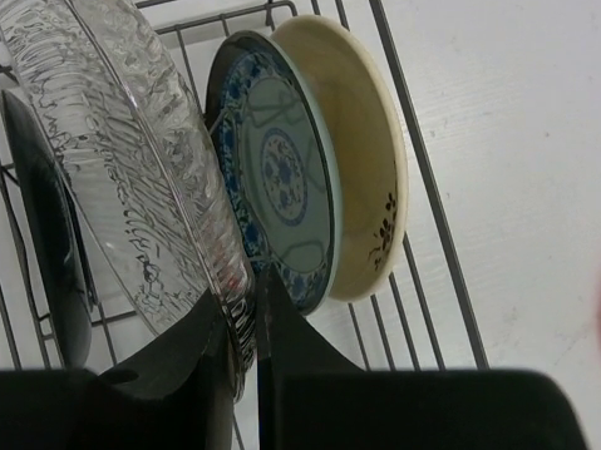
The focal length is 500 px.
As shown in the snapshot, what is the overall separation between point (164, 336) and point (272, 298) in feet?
0.10

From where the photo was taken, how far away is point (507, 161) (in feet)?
1.19

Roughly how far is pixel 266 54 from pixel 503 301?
243 millimetres

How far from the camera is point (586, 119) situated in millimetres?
373

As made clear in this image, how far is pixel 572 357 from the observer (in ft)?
1.20

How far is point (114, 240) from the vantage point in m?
0.18

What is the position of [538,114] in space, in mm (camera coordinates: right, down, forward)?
(172, -80, 368)

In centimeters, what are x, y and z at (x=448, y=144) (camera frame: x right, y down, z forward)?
(10.5, -5.7, 35.8)

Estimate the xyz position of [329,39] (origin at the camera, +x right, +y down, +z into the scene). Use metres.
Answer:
(0.013, -0.083, 0.220)

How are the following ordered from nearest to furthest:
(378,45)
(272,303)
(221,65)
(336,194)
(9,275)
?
(272,303) < (336,194) < (221,65) < (9,275) < (378,45)

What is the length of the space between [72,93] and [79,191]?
0.137ft

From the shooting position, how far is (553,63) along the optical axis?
0.37 metres

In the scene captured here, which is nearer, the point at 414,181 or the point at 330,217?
the point at 330,217

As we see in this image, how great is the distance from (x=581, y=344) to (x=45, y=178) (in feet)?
1.19

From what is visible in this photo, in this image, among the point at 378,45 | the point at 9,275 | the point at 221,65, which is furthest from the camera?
the point at 378,45

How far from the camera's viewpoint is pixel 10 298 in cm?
31.6

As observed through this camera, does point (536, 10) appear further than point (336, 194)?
Yes

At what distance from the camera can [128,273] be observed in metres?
0.19

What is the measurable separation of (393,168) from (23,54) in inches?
5.53

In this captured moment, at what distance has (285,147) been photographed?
0.838ft

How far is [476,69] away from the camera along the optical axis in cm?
36.3

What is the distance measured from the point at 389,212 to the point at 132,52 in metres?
0.12

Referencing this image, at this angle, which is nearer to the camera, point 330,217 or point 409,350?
point 330,217
